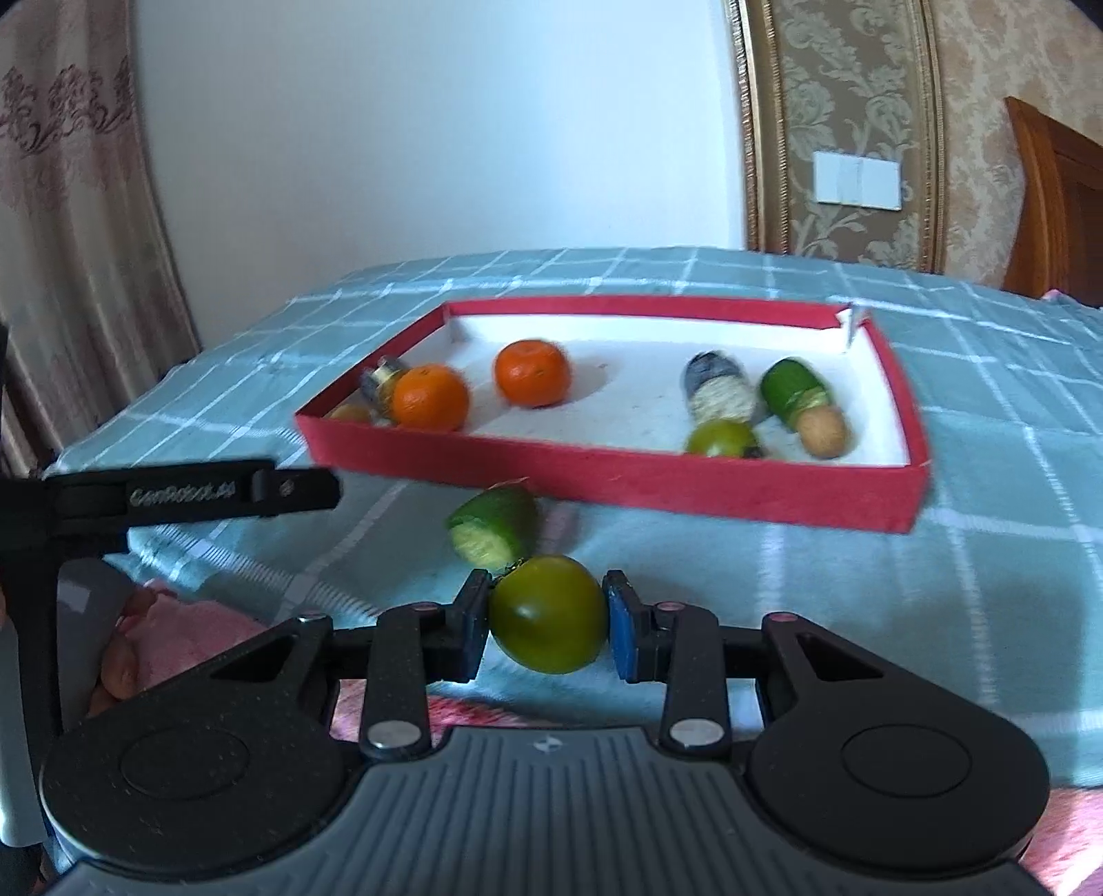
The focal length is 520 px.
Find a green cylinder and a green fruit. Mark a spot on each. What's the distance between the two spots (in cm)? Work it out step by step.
Green cylinder: at (791, 387), depth: about 23.4 cm
Green fruit: at (549, 611), depth: about 11.9 cm
Gap across the image: about 14.0 cm
Depth gap = 23.4 - 11.9 = 11.5 cm
Straight-line distance = sqrt(gap across the image^2 + depth gap^2) = sqrt(14.0^2 + 11.5^2) = 18.1 cm
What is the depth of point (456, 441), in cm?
22.1
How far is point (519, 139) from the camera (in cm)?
76.9
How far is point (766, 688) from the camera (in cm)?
7.6
